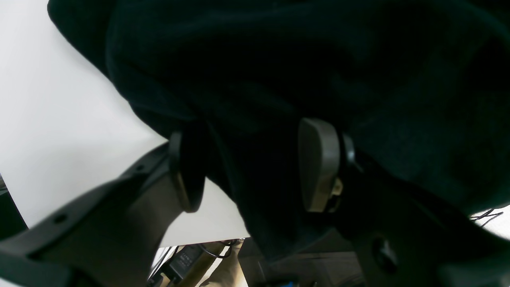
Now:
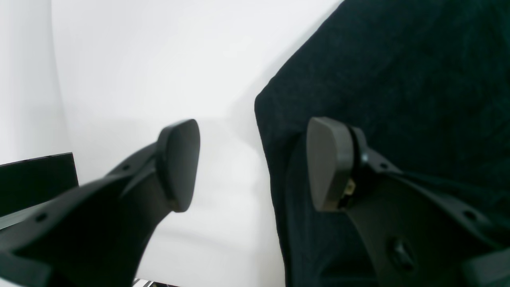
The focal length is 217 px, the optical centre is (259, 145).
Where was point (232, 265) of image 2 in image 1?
hidden
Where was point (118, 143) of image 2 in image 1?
[16, 107]
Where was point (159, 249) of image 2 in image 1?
hidden
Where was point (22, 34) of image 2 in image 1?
out of view
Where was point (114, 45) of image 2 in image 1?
out of view
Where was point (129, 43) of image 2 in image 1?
out of view
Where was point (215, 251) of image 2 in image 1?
hidden
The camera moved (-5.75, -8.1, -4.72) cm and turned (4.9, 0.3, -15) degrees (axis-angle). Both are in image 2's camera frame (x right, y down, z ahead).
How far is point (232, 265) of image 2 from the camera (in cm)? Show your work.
In image 1: hidden, so can't triangulate
Depth: about 23.6 cm
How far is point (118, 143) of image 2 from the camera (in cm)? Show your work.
In image 1: (16, 107)
Lens distortion: too large to triangulate
Depth: about 26.7 cm
